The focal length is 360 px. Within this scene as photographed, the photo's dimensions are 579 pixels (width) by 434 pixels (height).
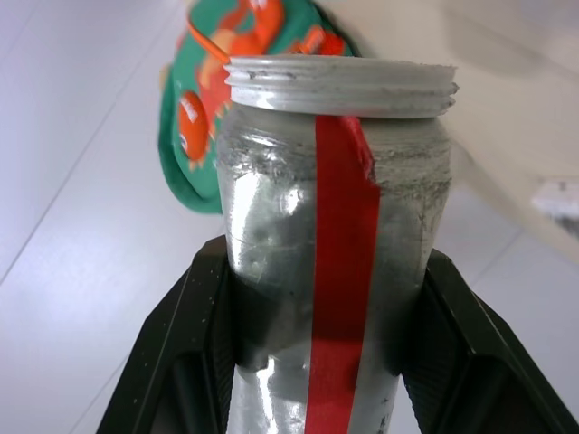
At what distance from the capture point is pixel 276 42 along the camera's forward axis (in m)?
0.275

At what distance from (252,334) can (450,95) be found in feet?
0.205

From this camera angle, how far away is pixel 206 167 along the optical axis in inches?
15.33

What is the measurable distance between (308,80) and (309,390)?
0.063 meters

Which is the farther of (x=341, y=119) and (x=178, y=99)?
(x=178, y=99)

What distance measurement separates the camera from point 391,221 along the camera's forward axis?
6.2 centimetres

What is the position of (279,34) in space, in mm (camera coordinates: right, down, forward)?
(-8, -142, 273)

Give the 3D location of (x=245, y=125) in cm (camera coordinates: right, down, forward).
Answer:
(-0.8, -1.7, 6.6)

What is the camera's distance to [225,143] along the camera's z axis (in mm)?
69

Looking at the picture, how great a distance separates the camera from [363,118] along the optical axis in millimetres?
63

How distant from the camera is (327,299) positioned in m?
0.066

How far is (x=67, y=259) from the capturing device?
0.676 metres

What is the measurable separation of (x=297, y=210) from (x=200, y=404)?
40 mm

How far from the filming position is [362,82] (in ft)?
0.197

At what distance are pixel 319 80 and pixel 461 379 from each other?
58 mm

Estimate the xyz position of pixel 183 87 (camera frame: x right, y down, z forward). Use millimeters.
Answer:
(-117, -145, 391)

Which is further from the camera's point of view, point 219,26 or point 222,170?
point 219,26

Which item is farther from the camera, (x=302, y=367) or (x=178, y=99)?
(x=178, y=99)

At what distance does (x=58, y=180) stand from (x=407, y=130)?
74.8 cm

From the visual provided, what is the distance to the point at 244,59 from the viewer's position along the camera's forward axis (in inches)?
2.58

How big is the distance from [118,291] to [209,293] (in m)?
0.694
